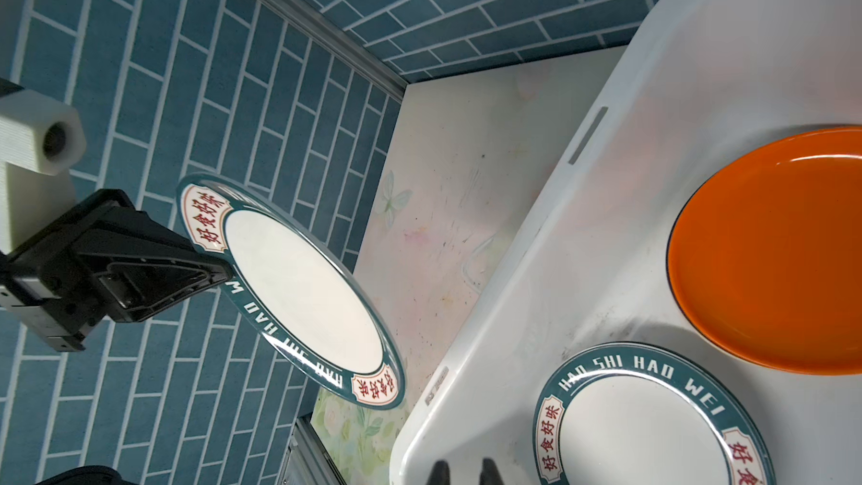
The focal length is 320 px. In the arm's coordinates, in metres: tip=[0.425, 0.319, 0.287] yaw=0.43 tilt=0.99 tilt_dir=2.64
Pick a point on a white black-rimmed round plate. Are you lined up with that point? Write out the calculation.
White black-rimmed round plate: pixel (292, 290)
Where the gripper would land if it went straight down: (656, 415)
Offset right in the image ≈ -0.149 m
Offset up in the image ≈ 0.081 m
Image right, in the arm's axes = (cos(yaw), sin(yaw)) = (cos(0.43), sin(0.43)) = (0.909, 0.417)
Image up, in the arm's axes = (-sin(yaw), cos(yaw)) = (-0.417, 0.909)
Move = offset right · image right + offset up · image up = -0.149 · (0.909, 0.417) + 0.081 · (-0.417, 0.909) = (-0.169, 0.011) m
Target = tip + move = (0.425, 0.319) + (-0.169, 0.011) = (0.256, 0.330) m
Length of the move = √((-0.169)² + 0.011²) = 0.169 m
Lined up (within 0.02 m)? 0.169 ≥ 0.02, so no
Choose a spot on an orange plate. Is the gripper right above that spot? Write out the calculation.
Orange plate: pixel (791, 242)
Where the gripper would land if it went straight down: (656, 415)
Offset right in the image ≈ 0.107 m
Offset up in the image ≈ 0.115 m
Image right, in the arm's axes = (cos(yaw), sin(yaw)) = (cos(0.43), sin(0.43)) = (0.909, 0.417)
Image up, in the arm's axes = (-sin(yaw), cos(yaw)) = (-0.417, 0.909)
Move = offset right · image right + offset up · image up = 0.107 · (0.909, 0.417) + 0.115 · (-0.417, 0.909) = (0.049, 0.149) m
Target = tip + move = (0.425, 0.319) + (0.049, 0.149) = (0.474, 0.468) m
Length of the move = √(0.049² + 0.149²) = 0.157 m
Lined up (within 0.02 m)? 0.157 ≥ 0.02, so no
